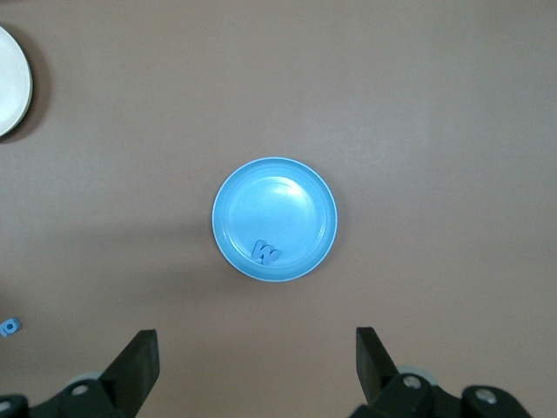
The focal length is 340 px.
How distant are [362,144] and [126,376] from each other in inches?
19.31

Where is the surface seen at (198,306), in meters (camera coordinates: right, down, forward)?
(-0.139, 0.165, 0.574)

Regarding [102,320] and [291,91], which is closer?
[291,91]

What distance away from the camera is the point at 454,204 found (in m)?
0.54

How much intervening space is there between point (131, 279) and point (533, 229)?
67.0cm

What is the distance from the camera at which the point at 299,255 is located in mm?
551

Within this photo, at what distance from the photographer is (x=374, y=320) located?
0.56m

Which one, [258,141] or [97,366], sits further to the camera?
[97,366]

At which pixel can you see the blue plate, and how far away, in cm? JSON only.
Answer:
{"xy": [301, 197], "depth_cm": 54.5}

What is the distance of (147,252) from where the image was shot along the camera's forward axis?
57.0 cm

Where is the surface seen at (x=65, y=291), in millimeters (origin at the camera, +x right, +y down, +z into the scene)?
(-374, 141, 582)

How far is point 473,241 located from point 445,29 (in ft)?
1.11

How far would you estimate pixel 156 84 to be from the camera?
1.788 ft

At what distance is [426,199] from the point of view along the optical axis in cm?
54.3

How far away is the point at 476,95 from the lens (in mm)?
526

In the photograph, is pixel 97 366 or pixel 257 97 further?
pixel 97 366

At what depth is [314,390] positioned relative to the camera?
0.58m

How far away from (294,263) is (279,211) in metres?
0.09
